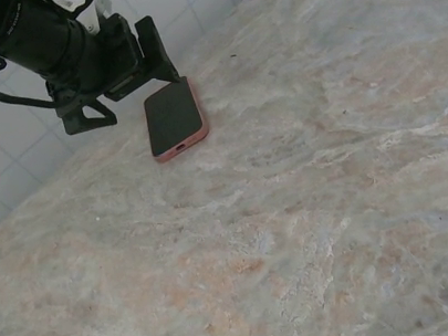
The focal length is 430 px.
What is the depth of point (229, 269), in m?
0.37
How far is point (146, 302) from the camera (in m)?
0.39
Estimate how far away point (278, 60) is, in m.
0.53
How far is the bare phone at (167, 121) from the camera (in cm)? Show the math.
Real size ≈ 7.2 cm
Edge pixels: (148, 131), (198, 107)
Apparent size = √((198 − 148)² + (131 − 107)²) = 55 px
Distance = focal length × real size / apparent size = 430 × 7.2 / 55 = 56.3 cm
